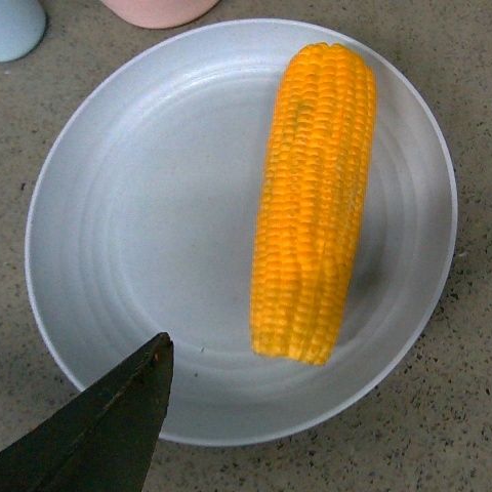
Pushing the plate at (132, 226) from its right side in the image, would it travel toward the middle or the edge of the photo?
[a] the middle
[b] the edge
Answer: [b]
If the plate at (132, 226) were pushed sideways toward the image's nearest edge, would it go right or left?
[a] left
[b] right
Answer: [a]
